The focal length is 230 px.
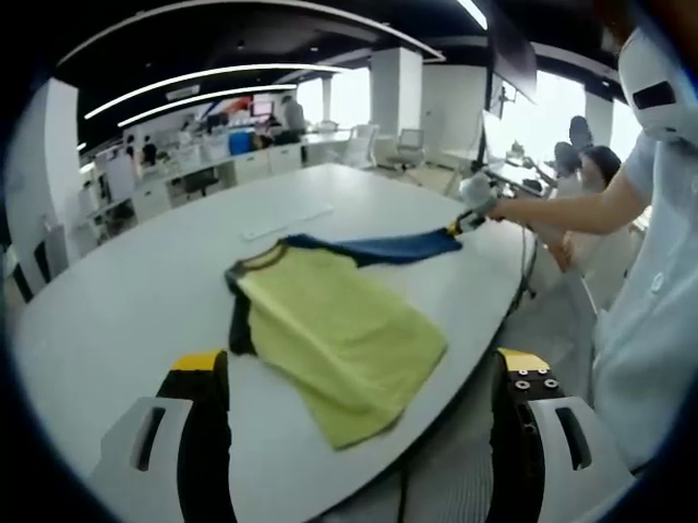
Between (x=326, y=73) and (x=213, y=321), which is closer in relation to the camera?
(x=213, y=321)

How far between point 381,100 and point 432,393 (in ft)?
16.439

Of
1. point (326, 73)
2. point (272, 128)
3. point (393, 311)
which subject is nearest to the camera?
point (393, 311)

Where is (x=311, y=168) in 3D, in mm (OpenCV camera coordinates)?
(-268, -501, 1239)

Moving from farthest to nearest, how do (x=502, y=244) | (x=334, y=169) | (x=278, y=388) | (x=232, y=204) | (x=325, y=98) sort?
(x=325, y=98) > (x=334, y=169) > (x=232, y=204) > (x=502, y=244) > (x=278, y=388)

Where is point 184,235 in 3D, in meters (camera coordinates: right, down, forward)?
(-0.570, -0.066, 0.603)

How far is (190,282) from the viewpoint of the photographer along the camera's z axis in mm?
422

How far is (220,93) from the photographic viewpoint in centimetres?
500.0

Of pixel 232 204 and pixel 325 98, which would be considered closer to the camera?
pixel 232 204

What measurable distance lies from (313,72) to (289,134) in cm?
538.6

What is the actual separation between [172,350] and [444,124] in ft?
18.528

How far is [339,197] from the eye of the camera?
0.831 metres

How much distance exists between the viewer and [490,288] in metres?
0.423

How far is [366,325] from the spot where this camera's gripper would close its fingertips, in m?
0.231

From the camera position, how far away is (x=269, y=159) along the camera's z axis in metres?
2.262

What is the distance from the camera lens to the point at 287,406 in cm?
23.6

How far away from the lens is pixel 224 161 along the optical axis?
194.6cm

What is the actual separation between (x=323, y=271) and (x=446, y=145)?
17.357 feet

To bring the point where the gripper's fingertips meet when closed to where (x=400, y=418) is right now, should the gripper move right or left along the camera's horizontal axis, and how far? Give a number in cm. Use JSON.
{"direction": "right", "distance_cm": 5.4}

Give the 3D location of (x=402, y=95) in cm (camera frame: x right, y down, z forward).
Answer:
(85.9, -309.6, 362.5)

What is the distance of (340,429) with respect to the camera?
211 millimetres

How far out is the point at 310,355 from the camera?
283mm

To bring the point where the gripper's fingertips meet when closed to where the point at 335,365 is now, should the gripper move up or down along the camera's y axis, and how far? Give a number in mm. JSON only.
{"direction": "down", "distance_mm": 88}

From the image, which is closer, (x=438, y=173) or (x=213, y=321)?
(x=213, y=321)

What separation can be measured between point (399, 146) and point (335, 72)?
4510 millimetres

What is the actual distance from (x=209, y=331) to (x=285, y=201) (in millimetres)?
589

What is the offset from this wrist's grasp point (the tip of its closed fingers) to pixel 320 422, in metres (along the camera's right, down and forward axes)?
(-0.043, 0.147, 0.096)
